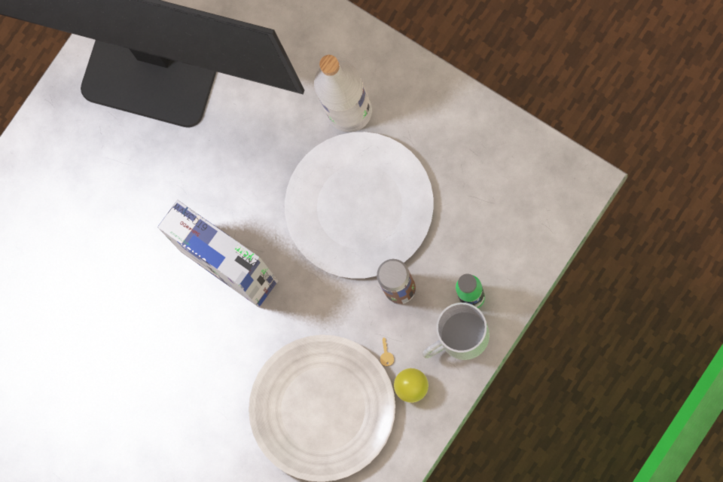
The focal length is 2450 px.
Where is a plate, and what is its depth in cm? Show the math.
Location: (321, 408)
Opposite edges: (269, 460), (373, 356)
Size in pixels = sqrt((373 - 269)^2 + (460 - 356)^2) = 147 px
Real size: about 24.2 cm
Depth = focal length * real size / size in pixels = 2450 * 24.2 / 147 = 403.3 cm
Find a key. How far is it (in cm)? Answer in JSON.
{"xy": [386, 355], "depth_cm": 407.5}
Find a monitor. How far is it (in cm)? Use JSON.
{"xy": [160, 53], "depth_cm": 405.3}
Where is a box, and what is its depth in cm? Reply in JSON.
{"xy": [218, 253], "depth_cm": 392.1}
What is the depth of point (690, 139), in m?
4.986
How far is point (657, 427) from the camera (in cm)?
488.0
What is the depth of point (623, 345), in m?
4.919
